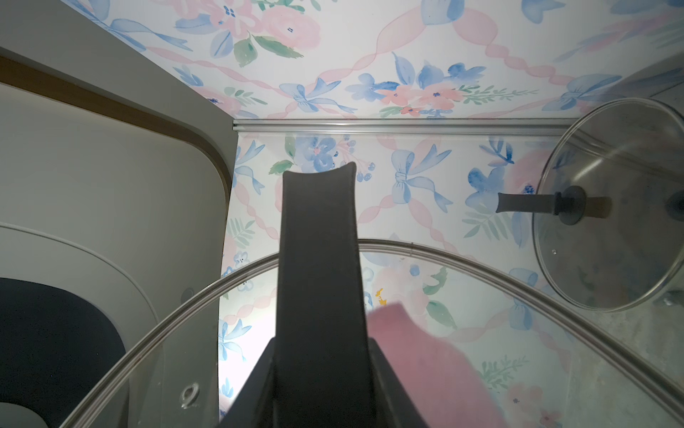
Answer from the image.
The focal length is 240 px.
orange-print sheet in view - No
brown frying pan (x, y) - Not in this picture
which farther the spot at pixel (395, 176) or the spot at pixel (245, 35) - The spot at pixel (395, 176)
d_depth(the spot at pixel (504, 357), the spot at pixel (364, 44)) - 0.22 m
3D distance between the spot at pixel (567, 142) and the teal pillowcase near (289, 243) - Not in view
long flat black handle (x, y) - (318, 258)
